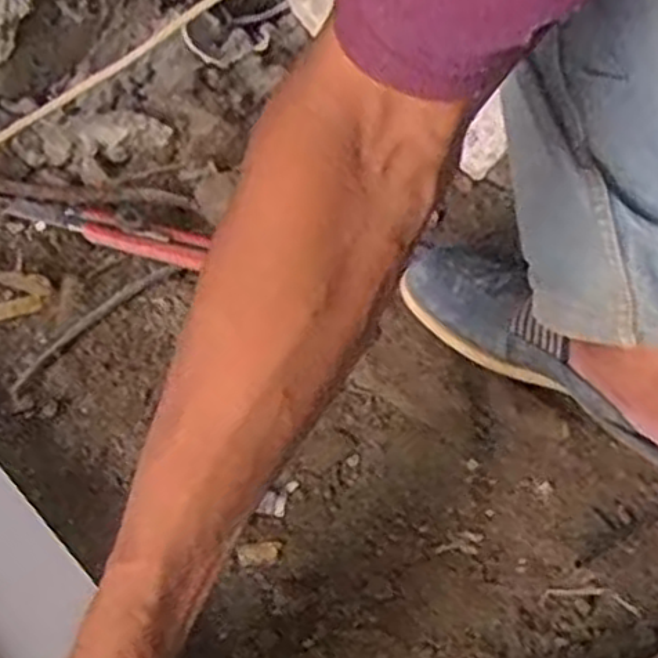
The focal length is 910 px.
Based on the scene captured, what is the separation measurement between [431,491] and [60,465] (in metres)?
0.238

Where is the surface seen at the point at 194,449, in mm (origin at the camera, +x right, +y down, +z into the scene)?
(-53, 48, 351)

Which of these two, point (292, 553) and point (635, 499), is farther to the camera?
point (635, 499)

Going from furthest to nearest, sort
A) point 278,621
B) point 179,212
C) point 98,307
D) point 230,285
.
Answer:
point 179,212 > point 98,307 > point 278,621 > point 230,285

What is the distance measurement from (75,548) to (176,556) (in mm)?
194

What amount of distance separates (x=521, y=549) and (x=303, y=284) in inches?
11.32

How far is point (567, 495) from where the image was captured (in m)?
0.589

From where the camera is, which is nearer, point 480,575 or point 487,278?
point 480,575

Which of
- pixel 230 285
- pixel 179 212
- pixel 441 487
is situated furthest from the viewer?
pixel 179 212

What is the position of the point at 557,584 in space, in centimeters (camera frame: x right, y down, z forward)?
(13.9, 15.5, 54.4)

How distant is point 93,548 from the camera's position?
520 millimetres

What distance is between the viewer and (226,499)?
355mm

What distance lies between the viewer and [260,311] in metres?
0.349

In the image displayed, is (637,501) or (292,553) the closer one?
(292,553)

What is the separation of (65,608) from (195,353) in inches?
8.46

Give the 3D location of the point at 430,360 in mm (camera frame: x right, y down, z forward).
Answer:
(70, 23, 636)

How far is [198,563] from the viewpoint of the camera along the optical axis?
35.6 centimetres

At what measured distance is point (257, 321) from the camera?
0.349 meters

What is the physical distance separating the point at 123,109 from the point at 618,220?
1.463 ft

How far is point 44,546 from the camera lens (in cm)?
51.2

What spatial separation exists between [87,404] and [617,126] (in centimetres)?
35.5

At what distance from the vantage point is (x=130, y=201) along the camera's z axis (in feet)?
2.342

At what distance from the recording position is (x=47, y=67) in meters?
0.786
